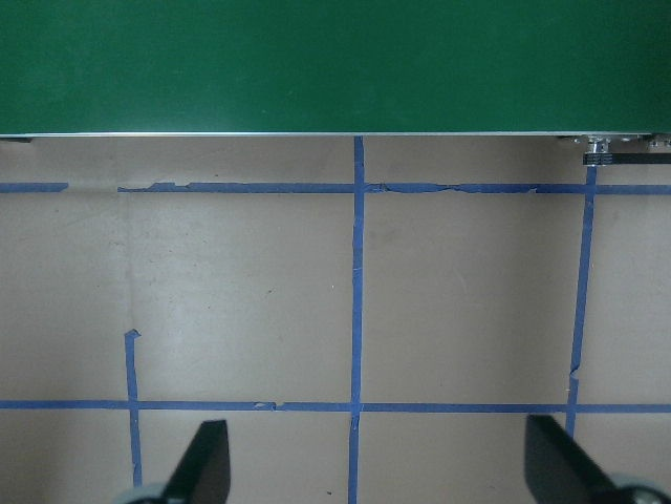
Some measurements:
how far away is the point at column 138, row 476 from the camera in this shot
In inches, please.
Approx. 21.8 inches
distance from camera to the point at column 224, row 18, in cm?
Approx. 40.7 centimeters
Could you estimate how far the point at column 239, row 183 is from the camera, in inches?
Approx. 19.8 inches
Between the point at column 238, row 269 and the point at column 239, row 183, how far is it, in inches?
Approx. 3.6 inches
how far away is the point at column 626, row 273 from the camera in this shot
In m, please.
Approx. 0.516 meters
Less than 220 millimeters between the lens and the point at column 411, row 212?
No
